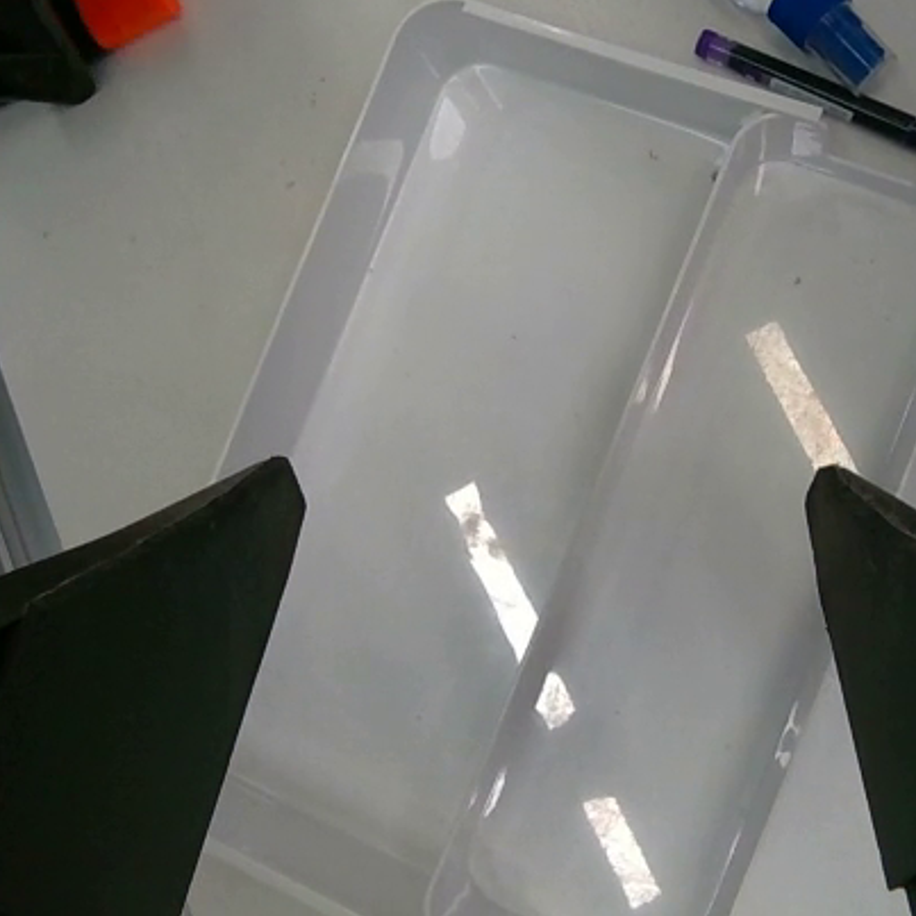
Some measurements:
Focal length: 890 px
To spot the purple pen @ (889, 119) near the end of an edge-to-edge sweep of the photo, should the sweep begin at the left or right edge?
left

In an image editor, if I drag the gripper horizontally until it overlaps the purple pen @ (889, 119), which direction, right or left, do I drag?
right

